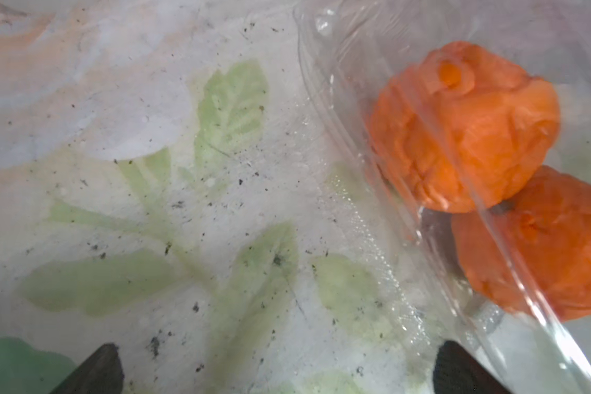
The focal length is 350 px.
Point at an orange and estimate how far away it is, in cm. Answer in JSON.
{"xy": [466, 103], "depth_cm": 13.6}
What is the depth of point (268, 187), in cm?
14.4
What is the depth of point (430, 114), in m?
0.139
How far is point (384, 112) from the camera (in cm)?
15.1
